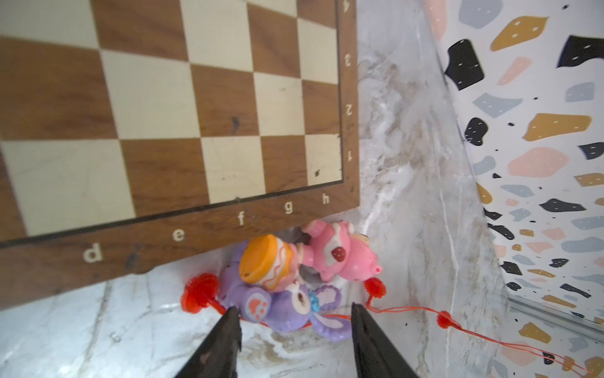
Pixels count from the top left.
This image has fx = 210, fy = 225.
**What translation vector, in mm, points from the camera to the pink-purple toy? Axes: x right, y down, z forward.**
-9, 52, 109

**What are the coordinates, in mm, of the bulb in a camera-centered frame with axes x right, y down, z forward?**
-51, 47, 110

